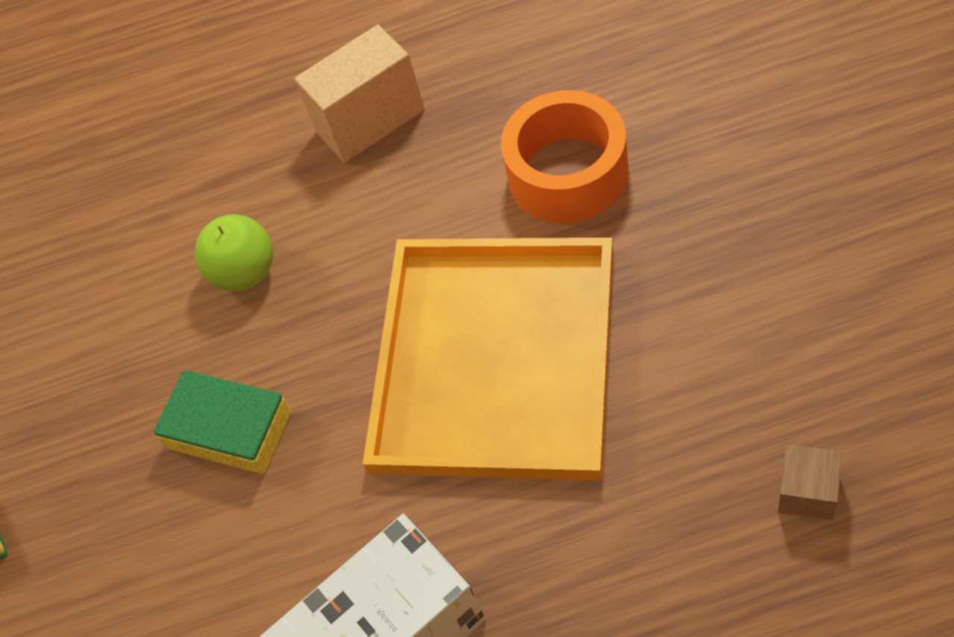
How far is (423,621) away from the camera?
815mm

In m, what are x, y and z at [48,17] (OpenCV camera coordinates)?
(-0.438, -0.307, 1.276)

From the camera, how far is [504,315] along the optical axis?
3.301 ft

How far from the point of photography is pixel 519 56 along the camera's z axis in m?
1.150

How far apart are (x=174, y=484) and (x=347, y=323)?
0.188 meters

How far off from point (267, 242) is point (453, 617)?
1.202 ft

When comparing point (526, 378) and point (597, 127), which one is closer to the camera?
point (526, 378)

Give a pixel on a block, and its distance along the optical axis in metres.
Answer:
[810, 482], 0.863 metres

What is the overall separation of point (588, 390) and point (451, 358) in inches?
4.48

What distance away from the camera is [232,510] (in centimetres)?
95.9

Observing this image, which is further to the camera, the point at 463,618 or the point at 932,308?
the point at 932,308

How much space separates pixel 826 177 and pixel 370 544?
0.485m

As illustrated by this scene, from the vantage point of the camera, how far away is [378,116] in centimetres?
110.2

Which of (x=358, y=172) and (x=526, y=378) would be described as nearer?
(x=526, y=378)

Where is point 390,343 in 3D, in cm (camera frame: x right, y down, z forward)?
(-6.9, 2.0, 99.2)

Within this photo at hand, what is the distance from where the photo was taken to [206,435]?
96.0cm

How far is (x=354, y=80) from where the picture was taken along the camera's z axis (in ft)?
3.496

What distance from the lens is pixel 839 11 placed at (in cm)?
111.7
